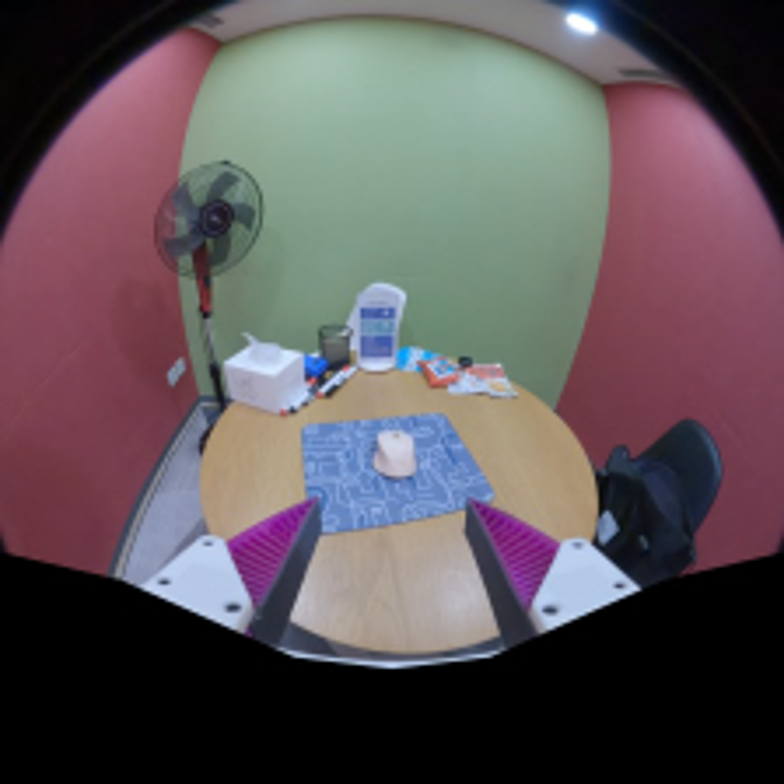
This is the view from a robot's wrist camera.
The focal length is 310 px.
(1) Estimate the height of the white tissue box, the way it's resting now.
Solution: about 0.093 meters
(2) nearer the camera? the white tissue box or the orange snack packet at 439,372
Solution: the white tissue box
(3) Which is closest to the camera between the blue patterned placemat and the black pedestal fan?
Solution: the blue patterned placemat
